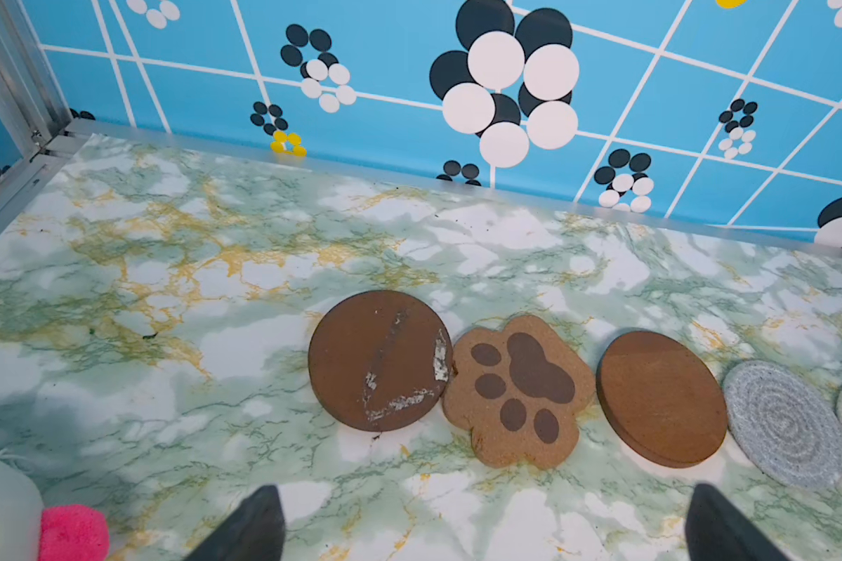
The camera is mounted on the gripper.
If a robot mixed up left and right and fetched what it thought was the left one of the paw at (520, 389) and the scratched brown disc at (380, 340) in this image, which would it bring, the scratched brown disc or the paw?
=> the paw
If the image were mirrored left-to-right, which side would the scratched brown disc be on relative to the paw, right or left?
=> right
